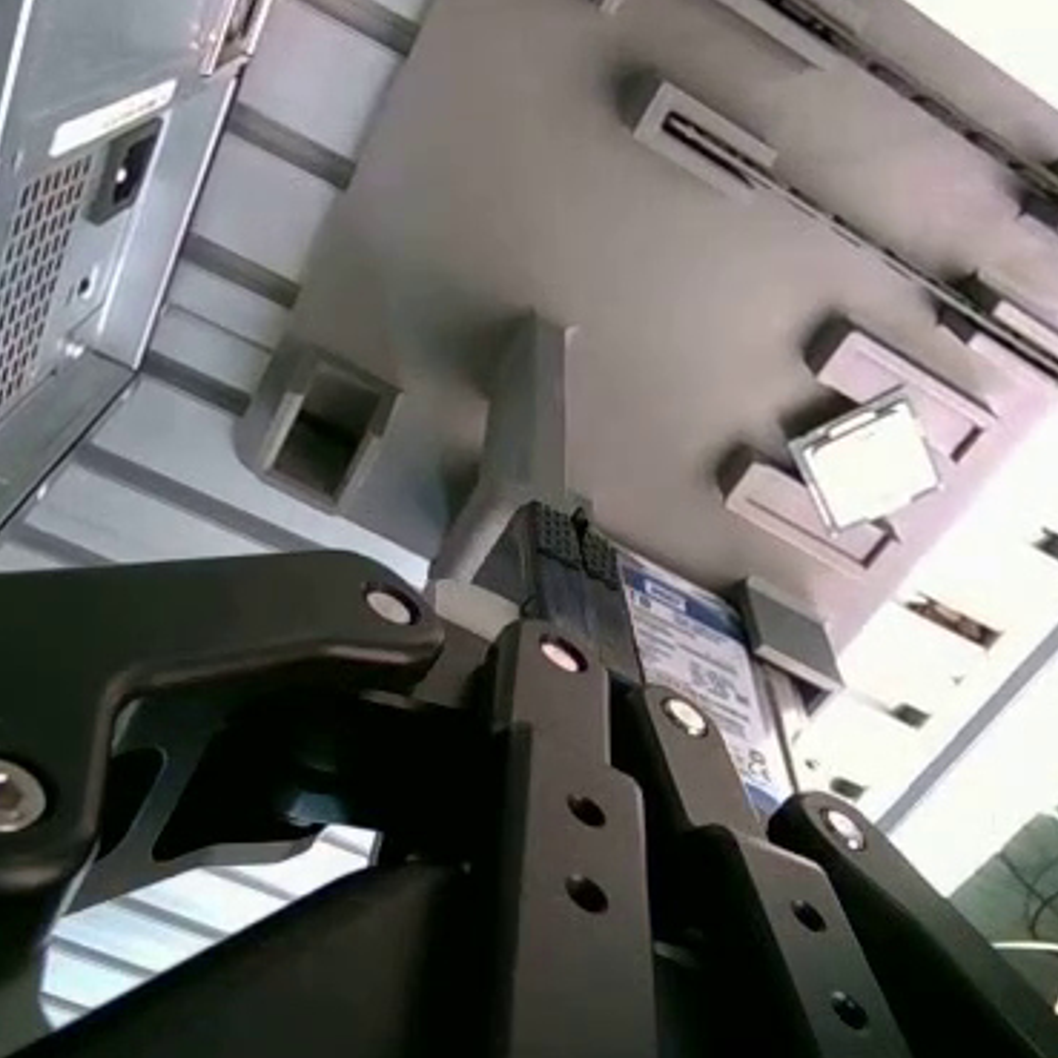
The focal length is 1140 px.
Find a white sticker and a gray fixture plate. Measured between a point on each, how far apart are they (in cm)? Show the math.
White sticker: pixel (78, 133), depth ≈ 19.5 cm
Gray fixture plate: pixel (506, 199), depth ≈ 32.4 cm
Gap in the image plane ≈ 8.6 cm
Depth gap = 32.4 − 19.5 = 12.9 cm
Total distance = √(gap in the image plane² + depth gap²) = √(8.6² + 12.9²) = 15.5 cm
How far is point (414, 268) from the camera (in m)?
0.335
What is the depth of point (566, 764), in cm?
10.1
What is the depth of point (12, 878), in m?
0.068
